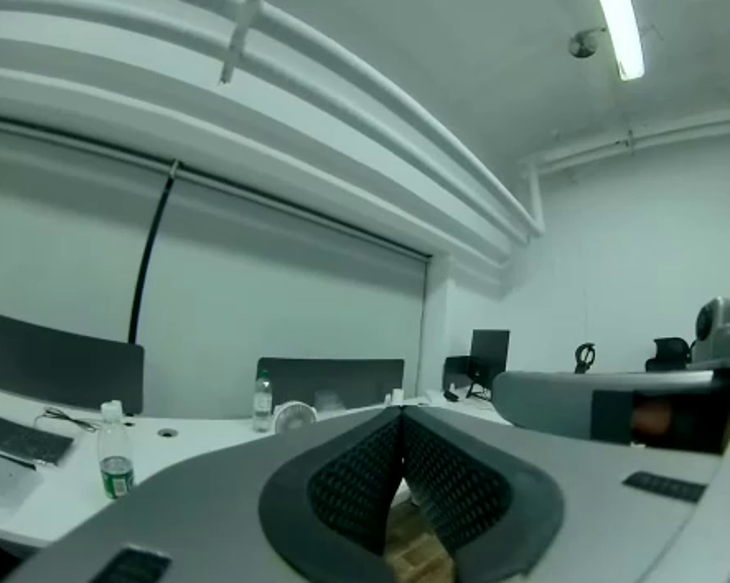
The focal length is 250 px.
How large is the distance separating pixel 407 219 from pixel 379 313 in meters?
0.64

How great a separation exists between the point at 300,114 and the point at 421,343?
1.62 m

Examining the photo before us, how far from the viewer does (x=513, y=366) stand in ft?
6.68

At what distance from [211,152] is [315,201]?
0.55m

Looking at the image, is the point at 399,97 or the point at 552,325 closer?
the point at 399,97

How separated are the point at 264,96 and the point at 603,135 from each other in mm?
2512

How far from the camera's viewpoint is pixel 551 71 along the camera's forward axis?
124.4cm

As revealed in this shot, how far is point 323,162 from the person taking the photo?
1.23 metres

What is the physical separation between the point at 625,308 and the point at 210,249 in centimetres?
283.3

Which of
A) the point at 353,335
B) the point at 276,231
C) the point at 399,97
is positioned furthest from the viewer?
the point at 353,335

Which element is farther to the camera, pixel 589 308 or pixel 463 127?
pixel 463 127

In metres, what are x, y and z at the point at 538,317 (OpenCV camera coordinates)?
(1.587, 0.249, 1.968)

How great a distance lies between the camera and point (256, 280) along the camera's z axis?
3.911ft

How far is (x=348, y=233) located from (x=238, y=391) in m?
1.05

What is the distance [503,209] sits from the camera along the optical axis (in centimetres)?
220.6

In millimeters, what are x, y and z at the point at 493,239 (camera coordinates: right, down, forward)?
(1147, -469, 2022)

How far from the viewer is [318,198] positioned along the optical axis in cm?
123.1

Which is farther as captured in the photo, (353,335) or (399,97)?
(353,335)

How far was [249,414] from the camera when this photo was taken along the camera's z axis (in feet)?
3.64

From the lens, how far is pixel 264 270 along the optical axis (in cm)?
122.0

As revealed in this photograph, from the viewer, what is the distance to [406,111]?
2.770 feet

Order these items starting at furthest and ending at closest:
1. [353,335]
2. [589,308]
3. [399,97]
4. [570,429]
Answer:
[589,308]
[353,335]
[399,97]
[570,429]

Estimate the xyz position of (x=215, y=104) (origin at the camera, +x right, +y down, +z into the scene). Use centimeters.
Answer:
(-67.1, -79.2, 85.4)
